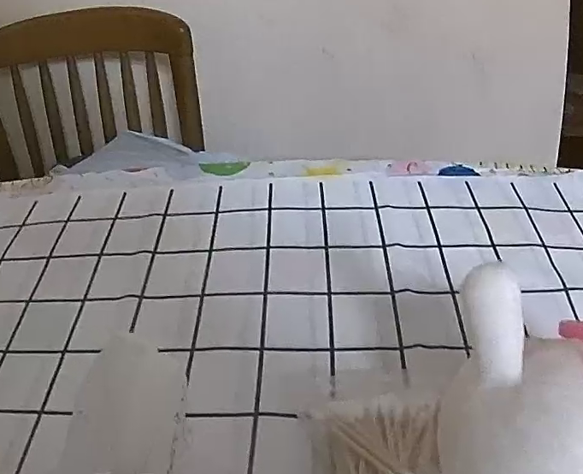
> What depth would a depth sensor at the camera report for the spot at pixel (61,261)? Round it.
About 43 centimetres
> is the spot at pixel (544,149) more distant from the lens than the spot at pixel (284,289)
Yes
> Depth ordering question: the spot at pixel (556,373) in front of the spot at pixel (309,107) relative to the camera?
Yes
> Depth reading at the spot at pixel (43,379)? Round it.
About 33 centimetres
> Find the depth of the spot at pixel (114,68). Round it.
About 108 centimetres
